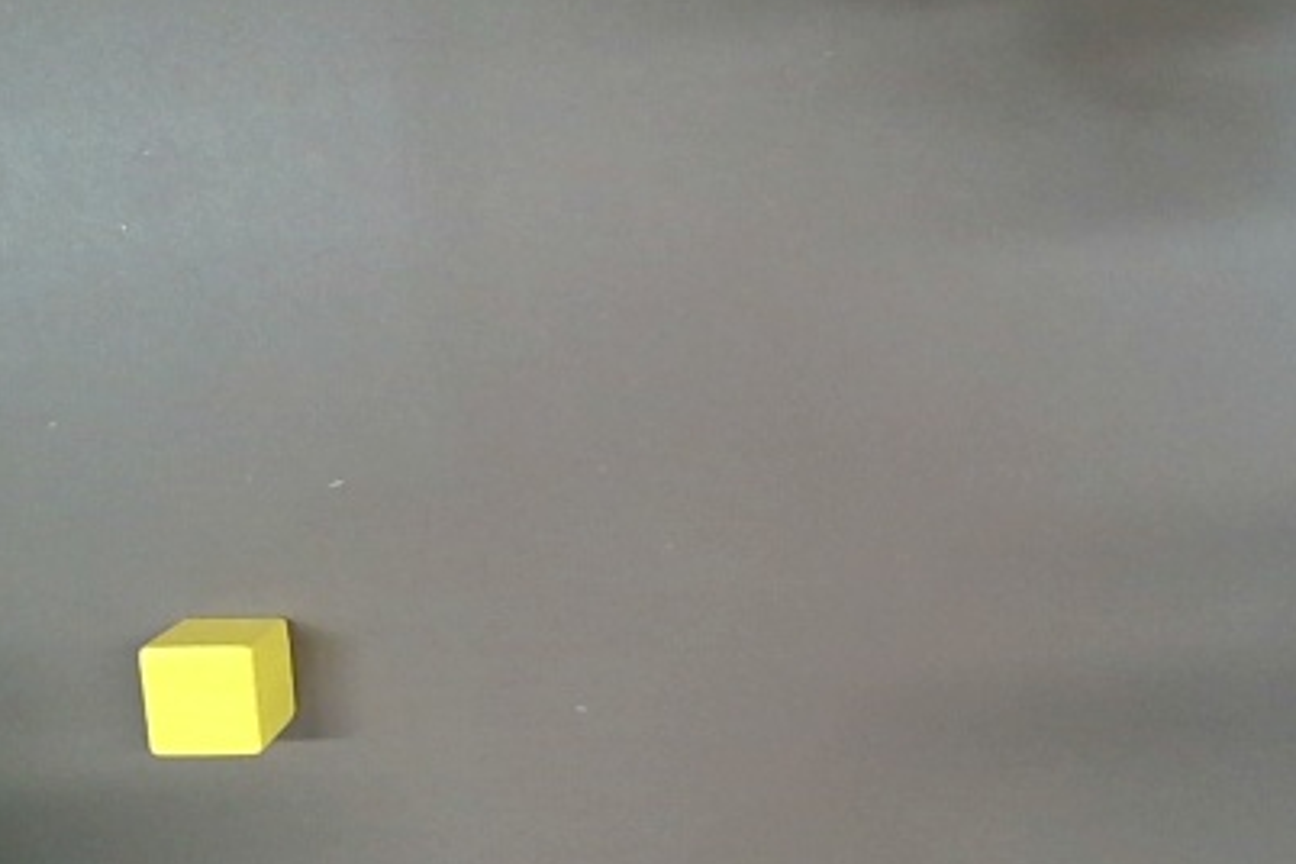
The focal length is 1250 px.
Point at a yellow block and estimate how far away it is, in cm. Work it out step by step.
Position in the image: (214, 675)
Endpoints: (143, 688), (291, 688)
Size in the image = 291 - 143 = 148 px
Physical size ≈ 6.2 cm
Depth = focal length × physical size / size in the image = 1250 × 6.2 / 148 = 52.4 cm
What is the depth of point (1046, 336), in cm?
54.9
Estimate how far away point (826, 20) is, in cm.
52.4
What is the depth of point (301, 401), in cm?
55.7
